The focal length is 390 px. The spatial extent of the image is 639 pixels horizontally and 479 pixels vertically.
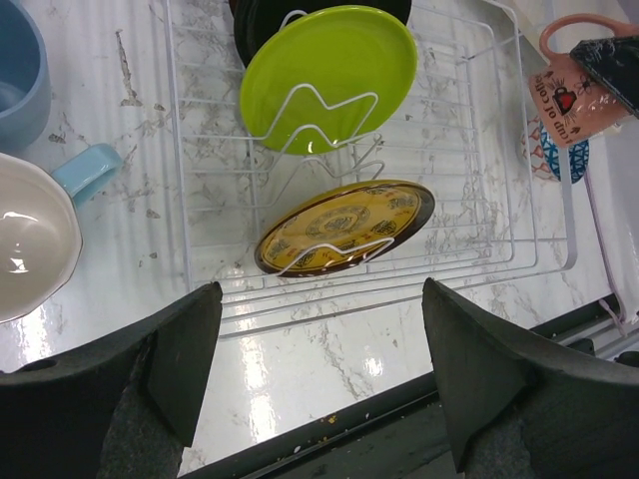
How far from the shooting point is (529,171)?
55.9cm

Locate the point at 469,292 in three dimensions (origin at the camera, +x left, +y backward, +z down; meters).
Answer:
(-0.184, -0.497, 0.066)

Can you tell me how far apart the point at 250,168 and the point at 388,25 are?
0.166m

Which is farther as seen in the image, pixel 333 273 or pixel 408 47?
pixel 333 273

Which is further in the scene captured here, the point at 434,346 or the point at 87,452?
the point at 434,346

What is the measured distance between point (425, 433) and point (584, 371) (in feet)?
1.440

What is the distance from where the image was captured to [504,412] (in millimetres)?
79

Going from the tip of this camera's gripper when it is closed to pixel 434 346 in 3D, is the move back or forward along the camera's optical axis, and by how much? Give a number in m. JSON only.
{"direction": "back", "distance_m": 0.019}

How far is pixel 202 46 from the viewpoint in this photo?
345 millimetres

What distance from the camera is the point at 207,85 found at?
1.132 ft

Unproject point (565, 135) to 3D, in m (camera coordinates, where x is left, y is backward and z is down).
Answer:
(-0.196, -0.317, -0.087)

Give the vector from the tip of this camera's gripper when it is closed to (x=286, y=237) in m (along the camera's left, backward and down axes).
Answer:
(0.029, -0.155, -0.022)

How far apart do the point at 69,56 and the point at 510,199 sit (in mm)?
526

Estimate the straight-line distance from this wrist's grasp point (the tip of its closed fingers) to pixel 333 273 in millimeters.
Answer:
251

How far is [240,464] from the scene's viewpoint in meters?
0.345

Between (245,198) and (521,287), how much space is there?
41.4 centimetres

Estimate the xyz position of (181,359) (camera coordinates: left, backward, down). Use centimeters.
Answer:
(3.9, -10.6, 3.2)

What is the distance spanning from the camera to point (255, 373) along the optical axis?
354 mm

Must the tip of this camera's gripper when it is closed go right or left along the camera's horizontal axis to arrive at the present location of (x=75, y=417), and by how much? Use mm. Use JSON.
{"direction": "left", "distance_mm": 39}

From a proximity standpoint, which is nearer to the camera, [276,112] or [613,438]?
[613,438]

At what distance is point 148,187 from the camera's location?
0.317m

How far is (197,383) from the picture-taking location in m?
0.119

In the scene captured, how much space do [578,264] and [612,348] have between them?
6.82 inches

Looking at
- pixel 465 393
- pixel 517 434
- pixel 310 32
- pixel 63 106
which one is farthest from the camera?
pixel 63 106

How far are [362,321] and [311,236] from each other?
13.8 cm

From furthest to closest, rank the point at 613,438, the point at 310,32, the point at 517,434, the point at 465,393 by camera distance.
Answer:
the point at 310,32 → the point at 465,393 → the point at 517,434 → the point at 613,438

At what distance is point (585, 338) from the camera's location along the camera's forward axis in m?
0.619
